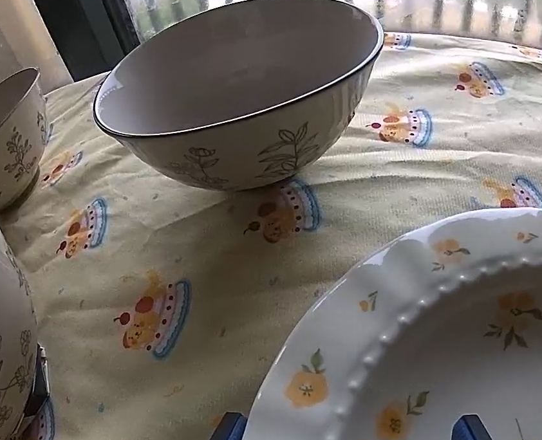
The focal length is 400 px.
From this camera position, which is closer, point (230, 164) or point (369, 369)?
point (369, 369)

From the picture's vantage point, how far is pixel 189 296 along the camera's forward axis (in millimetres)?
172

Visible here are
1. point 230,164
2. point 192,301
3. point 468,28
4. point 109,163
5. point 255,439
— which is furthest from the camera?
point 468,28

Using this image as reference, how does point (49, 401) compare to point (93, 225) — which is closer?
point (49, 401)

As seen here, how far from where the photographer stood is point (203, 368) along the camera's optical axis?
14.9 centimetres

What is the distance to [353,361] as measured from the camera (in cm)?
10.2

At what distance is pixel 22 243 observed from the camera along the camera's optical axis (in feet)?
0.749

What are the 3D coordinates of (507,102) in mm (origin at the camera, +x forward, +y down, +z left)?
(218, -86, -146)

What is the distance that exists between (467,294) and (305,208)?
0.093 metres

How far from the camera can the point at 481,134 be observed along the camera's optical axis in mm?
201

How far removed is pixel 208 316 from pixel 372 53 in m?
0.124

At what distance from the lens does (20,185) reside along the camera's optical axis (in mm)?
243

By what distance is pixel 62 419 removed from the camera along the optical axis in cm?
14.7

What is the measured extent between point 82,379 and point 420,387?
0.146 m

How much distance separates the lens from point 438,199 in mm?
177

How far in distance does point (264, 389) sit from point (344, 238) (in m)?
0.088

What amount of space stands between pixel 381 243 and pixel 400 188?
0.035 m

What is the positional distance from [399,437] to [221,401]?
0.069m

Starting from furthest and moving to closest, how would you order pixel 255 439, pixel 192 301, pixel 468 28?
pixel 468 28, pixel 192 301, pixel 255 439

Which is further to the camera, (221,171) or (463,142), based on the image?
(463,142)

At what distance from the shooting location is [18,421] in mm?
131

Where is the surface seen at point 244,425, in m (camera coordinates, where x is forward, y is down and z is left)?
(0.103, 0.058, 0.009)

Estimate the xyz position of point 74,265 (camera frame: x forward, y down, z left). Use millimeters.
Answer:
(201, 19, 109)
